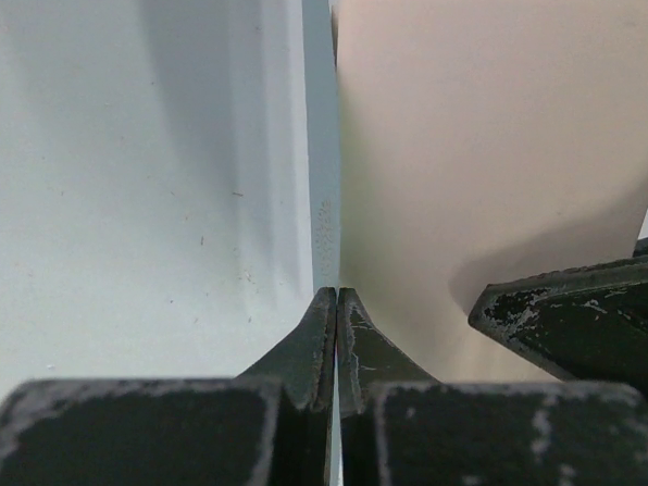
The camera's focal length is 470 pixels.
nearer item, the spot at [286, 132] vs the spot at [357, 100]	the spot at [357, 100]
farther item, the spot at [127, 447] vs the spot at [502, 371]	the spot at [502, 371]
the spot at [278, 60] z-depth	0.31 metres
